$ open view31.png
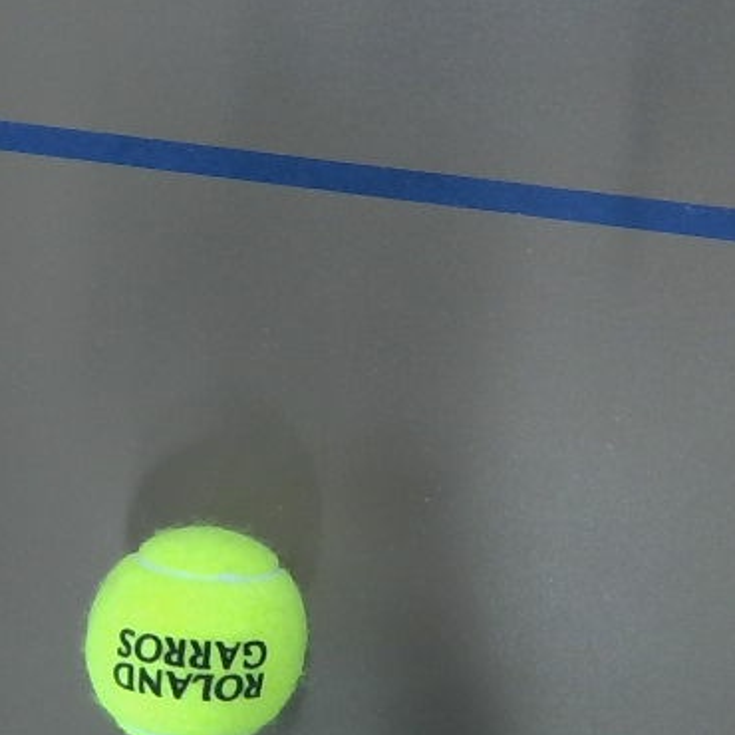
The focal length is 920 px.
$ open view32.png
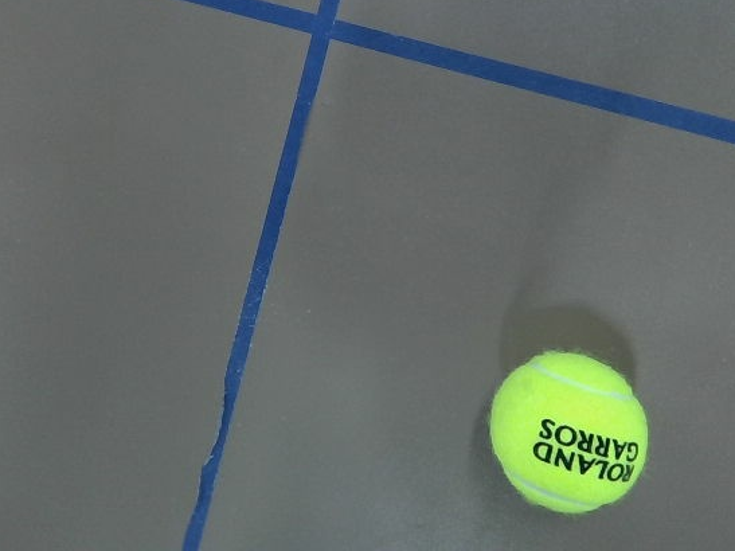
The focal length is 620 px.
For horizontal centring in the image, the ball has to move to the left.
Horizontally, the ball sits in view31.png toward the left.
